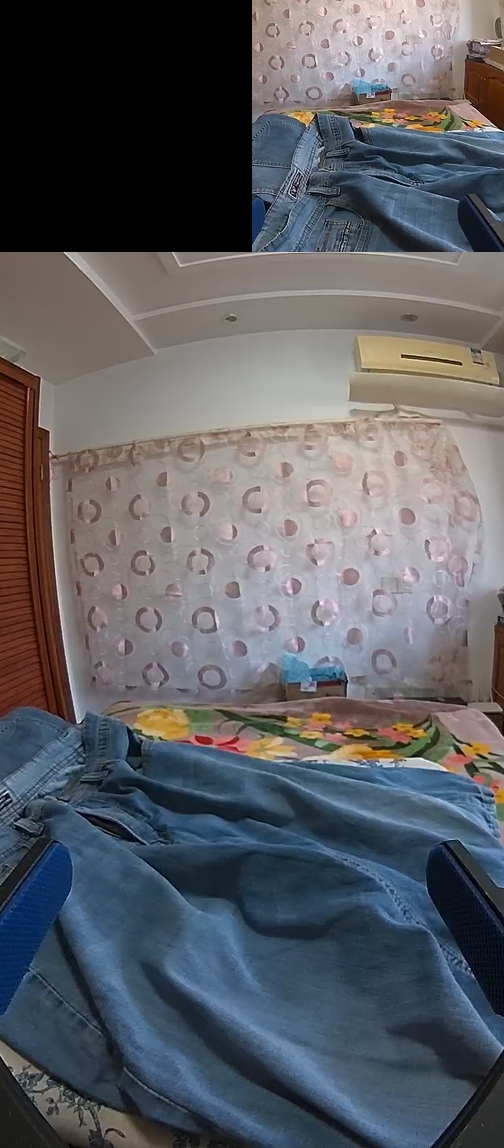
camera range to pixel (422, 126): 4.5 feet
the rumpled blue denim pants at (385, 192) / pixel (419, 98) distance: 7.1 feet
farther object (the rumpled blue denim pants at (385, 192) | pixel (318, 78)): pixel (318, 78)
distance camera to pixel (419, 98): 7.9 feet
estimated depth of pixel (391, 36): 7.2 feet
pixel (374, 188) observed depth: 1.1 feet
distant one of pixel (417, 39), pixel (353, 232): pixel (417, 39)
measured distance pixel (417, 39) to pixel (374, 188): 7.1 feet
